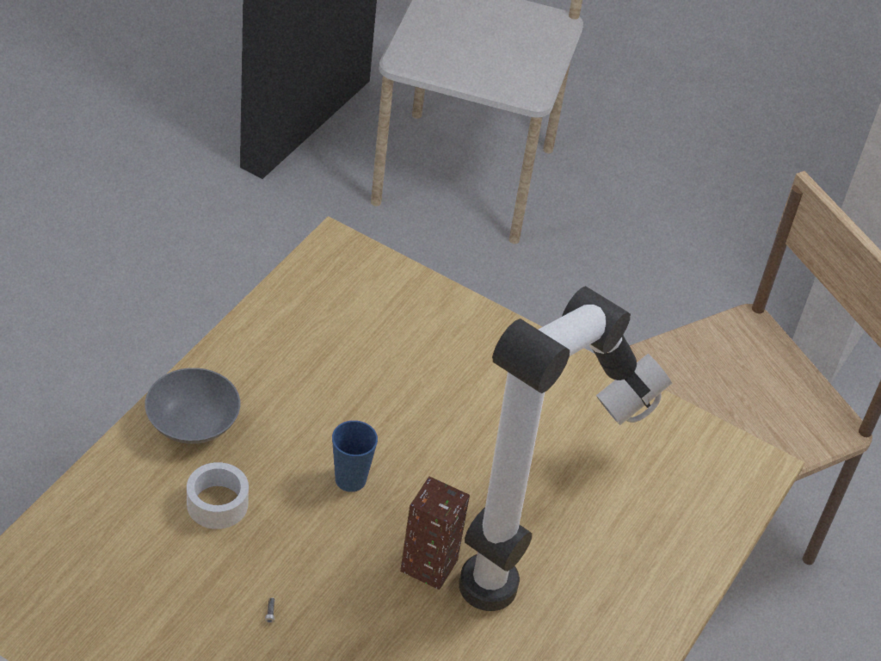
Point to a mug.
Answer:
[628,399]

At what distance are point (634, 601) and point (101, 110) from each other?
247.4 centimetres

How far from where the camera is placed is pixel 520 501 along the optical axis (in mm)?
2605

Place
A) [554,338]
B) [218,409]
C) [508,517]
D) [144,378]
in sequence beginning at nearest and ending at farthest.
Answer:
[554,338] → [508,517] → [218,409] → [144,378]

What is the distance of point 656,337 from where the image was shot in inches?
145.41

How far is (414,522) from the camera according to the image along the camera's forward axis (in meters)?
2.711

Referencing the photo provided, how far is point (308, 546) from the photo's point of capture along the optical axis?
2837mm

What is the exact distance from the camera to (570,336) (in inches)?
96.44

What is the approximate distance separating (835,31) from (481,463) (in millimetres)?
2795

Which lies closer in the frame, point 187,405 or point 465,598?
point 465,598

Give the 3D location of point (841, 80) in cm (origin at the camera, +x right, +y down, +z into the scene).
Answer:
(118.9, -74.1, 511.0)

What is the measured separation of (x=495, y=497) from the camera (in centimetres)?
259.7

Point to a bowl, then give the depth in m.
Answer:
[192, 404], 3.008 m

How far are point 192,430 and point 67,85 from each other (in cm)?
206.2

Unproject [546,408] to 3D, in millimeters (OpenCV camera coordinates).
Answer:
(190, 139, 3089)

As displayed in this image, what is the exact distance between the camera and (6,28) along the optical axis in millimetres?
4889

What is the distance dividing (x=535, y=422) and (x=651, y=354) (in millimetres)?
1244

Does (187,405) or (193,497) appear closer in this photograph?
(193,497)

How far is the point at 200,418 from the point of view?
117.68 inches
